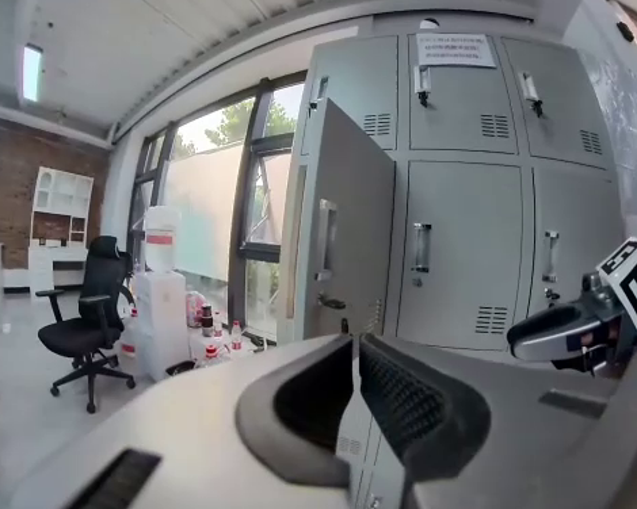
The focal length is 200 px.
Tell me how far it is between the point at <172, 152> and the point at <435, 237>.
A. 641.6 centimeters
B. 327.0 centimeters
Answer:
B
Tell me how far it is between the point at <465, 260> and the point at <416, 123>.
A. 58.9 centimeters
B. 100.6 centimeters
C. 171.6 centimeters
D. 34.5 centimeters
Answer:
D
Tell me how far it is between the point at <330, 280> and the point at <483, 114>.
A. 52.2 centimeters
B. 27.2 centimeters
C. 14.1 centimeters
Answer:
A
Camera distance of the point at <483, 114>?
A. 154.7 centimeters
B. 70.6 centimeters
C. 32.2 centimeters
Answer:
C
